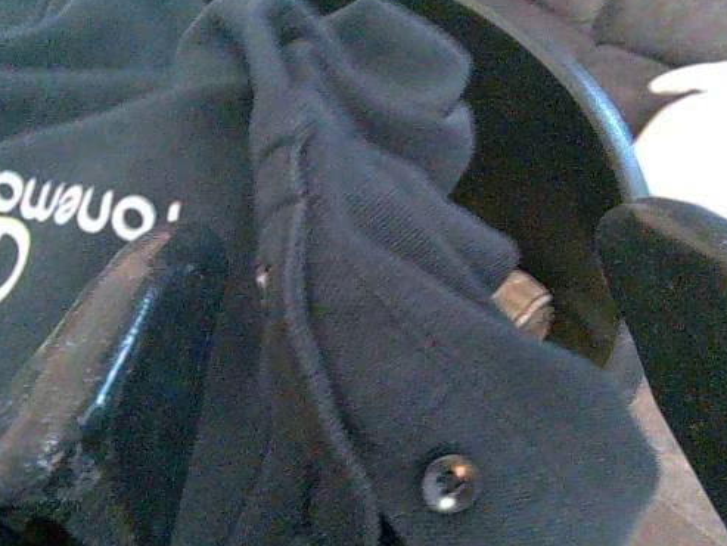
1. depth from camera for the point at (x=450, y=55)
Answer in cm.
around 18.3cm
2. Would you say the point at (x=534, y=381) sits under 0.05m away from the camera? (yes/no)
no
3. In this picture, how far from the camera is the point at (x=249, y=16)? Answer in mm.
around 134mm
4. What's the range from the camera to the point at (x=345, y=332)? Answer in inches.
around 3.8in
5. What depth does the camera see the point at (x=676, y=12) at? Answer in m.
around 0.741m
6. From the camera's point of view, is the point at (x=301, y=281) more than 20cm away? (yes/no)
no
